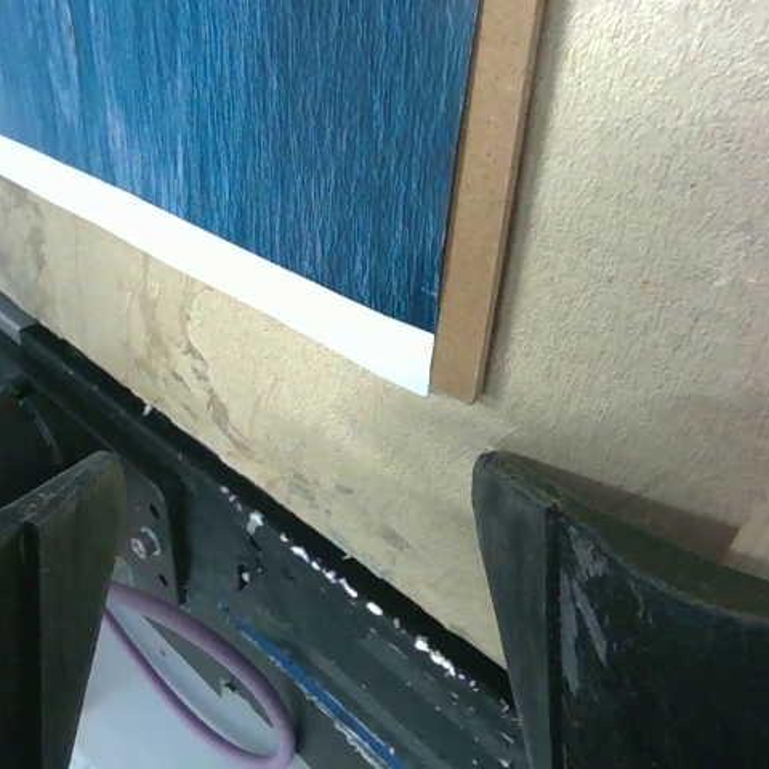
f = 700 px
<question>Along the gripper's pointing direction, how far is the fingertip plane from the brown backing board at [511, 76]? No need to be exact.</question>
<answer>1 inch</answer>
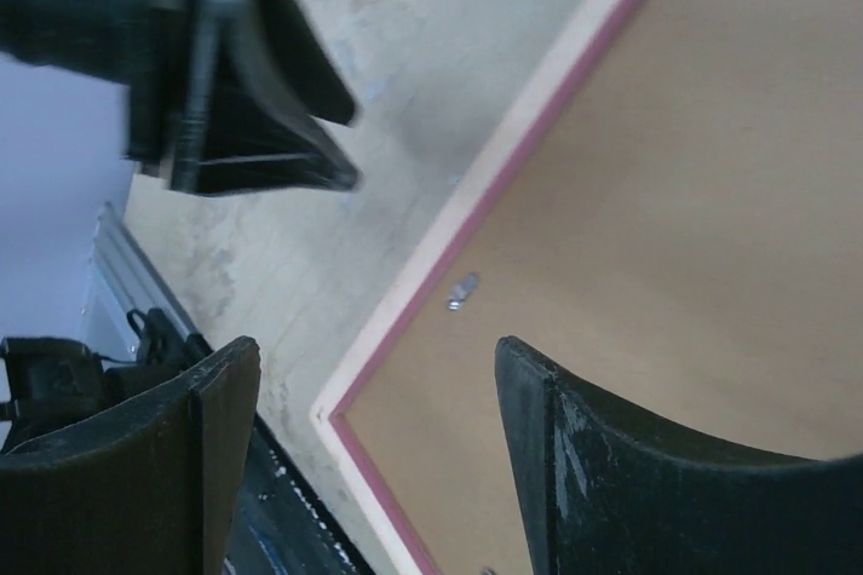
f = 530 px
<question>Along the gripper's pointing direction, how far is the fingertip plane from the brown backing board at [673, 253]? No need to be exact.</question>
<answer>2 inches</answer>
